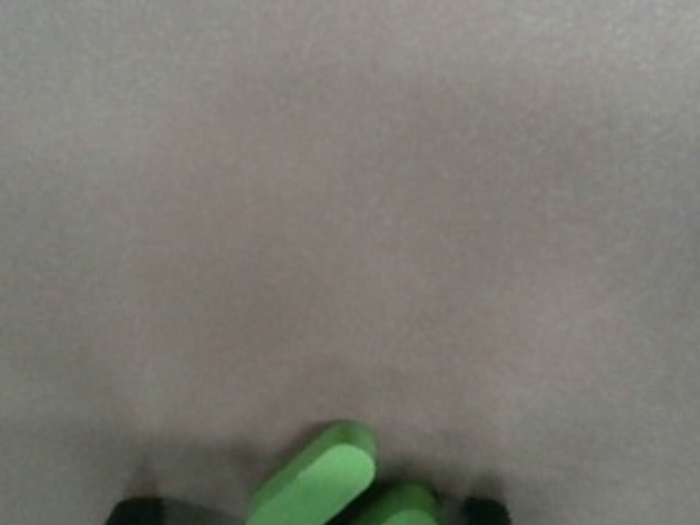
Q: i need the depth for the surface at 83,426
A: I'd say 0.153 m.
Q: i need the depth for the small green letter @ 301,506
A: I'd say 0.145 m.
Q: i need the depth for the surface at 196,401
A: I'd say 0.152 m.
Q: i need the depth for the surface at 283,126
A: I'd say 0.140 m.
Q: i need the depth for the surface at 266,303
A: I'd say 0.147 m.
Q: i need the depth for the surface at 368,213
A: I'd say 0.143 m.
Q: Could you estimate how far the surface at 281,136 is from the camera?
A: About 0.140 m from the camera.
